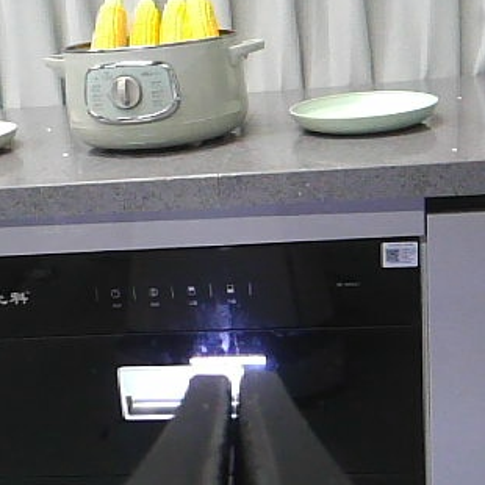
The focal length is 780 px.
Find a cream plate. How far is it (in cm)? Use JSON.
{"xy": [412, 105], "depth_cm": 105.9}
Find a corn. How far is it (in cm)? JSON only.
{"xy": [147, 14], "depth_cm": 111.4}
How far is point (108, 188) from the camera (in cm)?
88.2
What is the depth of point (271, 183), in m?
0.856
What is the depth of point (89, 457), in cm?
102.5
